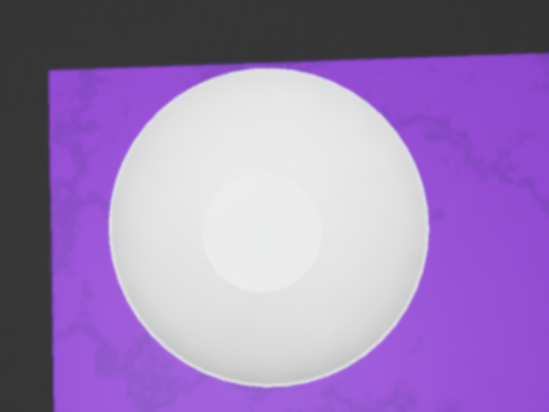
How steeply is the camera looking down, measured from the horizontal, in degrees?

81 deg

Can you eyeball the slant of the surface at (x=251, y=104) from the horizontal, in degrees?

52 deg

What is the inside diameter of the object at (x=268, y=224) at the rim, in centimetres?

24.1 cm

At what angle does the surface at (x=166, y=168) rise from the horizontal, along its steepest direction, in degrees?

49 deg

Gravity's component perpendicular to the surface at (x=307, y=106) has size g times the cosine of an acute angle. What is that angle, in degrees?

53 deg

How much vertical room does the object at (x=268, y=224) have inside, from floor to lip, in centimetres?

7.7 cm

